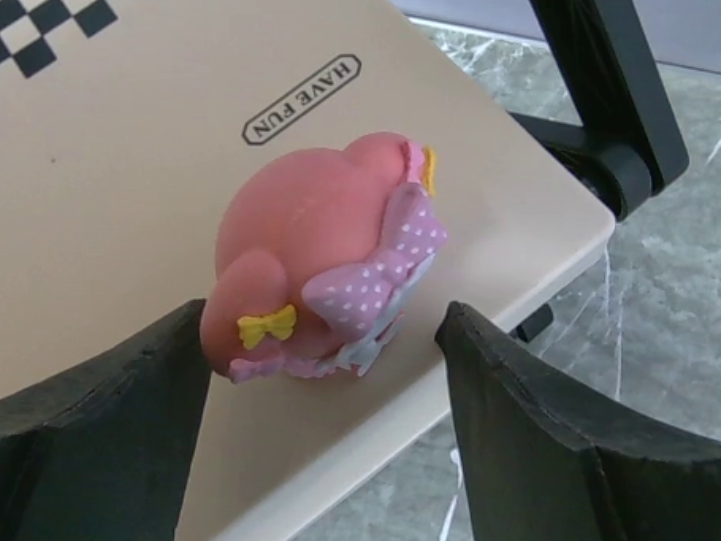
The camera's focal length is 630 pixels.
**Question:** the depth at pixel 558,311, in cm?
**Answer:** 38.7 centimeters

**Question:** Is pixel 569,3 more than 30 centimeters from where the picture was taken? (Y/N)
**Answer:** N

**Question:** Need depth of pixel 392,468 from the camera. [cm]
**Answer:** 37.0 centimeters

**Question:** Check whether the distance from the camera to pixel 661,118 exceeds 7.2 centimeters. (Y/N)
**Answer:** Y

